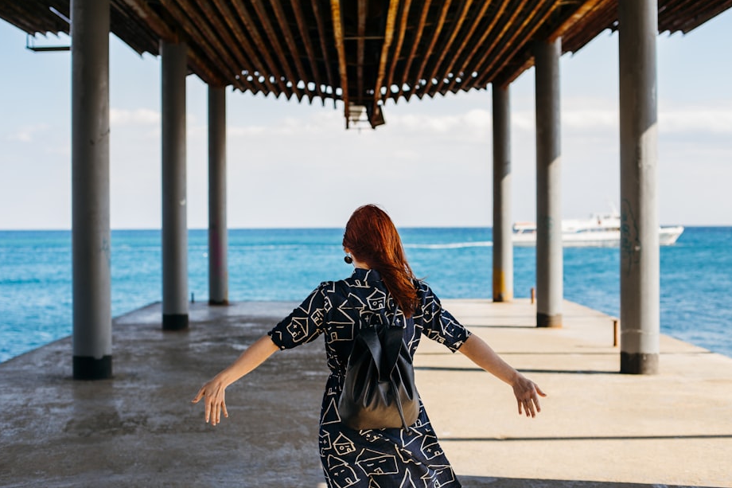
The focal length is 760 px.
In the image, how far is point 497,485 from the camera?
4960 mm

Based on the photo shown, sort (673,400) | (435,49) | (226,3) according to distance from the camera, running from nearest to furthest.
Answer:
(673,400)
(226,3)
(435,49)

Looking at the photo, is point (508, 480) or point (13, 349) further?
point (13, 349)

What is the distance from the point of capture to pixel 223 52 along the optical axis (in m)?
14.5

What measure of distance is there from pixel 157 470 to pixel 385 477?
3.13 meters

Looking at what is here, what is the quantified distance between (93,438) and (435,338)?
435 cm

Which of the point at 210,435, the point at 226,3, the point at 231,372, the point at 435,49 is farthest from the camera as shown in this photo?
the point at 435,49

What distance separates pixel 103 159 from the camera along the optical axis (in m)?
9.06

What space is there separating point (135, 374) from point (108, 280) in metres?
1.20

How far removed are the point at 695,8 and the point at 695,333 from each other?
35.2ft

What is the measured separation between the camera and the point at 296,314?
2771 mm

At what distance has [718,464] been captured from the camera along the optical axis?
212 inches

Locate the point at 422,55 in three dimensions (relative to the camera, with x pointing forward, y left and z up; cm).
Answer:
(1464, -110, 365)

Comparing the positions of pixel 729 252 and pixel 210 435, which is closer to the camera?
pixel 210 435

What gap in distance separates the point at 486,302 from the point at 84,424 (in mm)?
12828

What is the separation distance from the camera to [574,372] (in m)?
9.09

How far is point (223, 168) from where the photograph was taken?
717 inches

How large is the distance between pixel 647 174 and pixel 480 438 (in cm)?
426

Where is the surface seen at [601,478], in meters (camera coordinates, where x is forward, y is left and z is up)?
(5.09, -1.59, -1.58)

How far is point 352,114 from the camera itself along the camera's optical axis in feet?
63.9

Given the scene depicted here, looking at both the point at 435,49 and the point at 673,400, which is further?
the point at 435,49

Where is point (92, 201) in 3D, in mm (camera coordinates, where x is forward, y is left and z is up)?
(8994, 3243, 500)

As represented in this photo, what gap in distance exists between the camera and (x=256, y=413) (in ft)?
23.4
